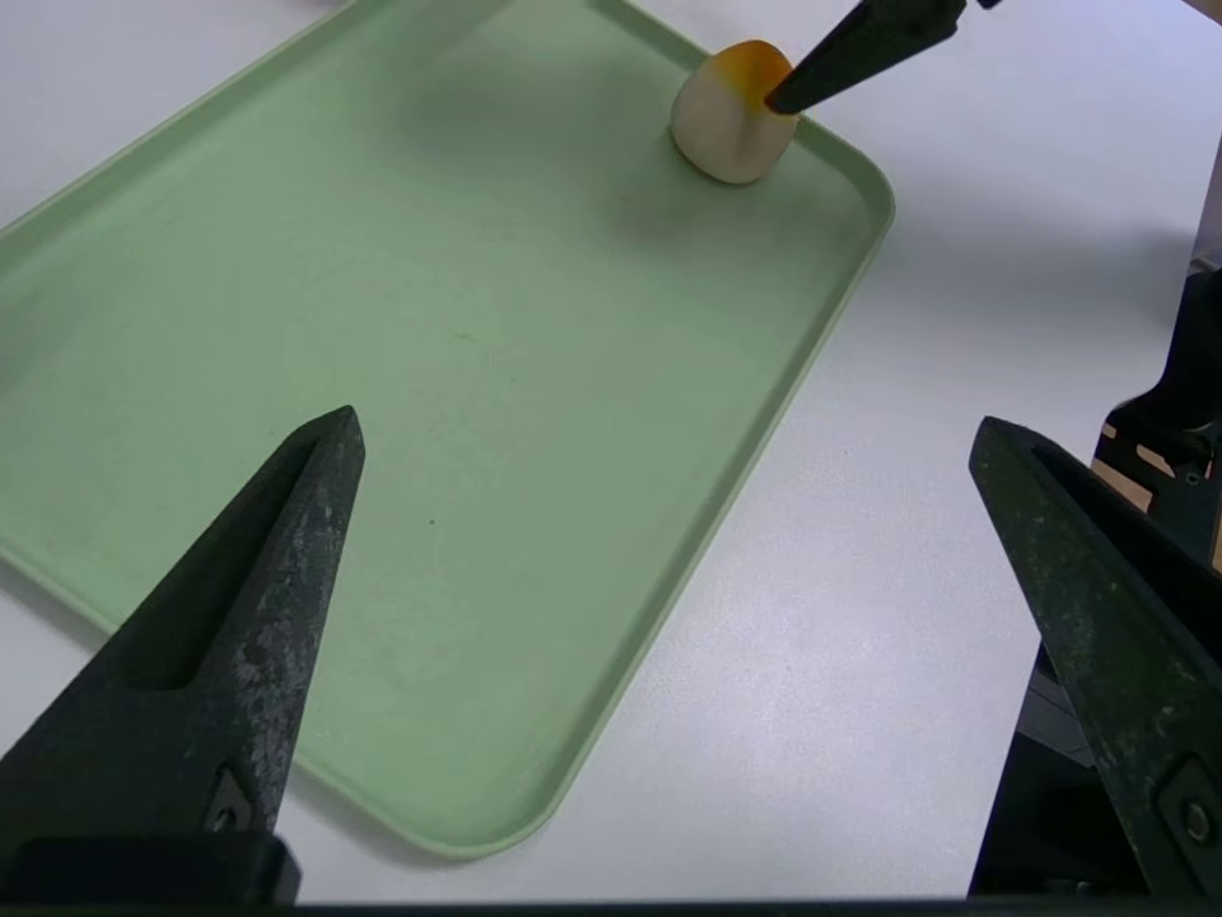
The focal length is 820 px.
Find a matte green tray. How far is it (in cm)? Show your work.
Pixel: (414, 237)
Opposite edges: (127, 150), (704, 544)
Apparent span = √((704 - 127)² + (544 - 150)²) = 699 px
Physical span ≈ 27.1 cm
Distance from the camera = focal length · physical span / apparent span = 820 · 27.1 / 699 = 31.8 cm
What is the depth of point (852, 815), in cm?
28.3
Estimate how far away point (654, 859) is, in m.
0.26
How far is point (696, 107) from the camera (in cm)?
37.6
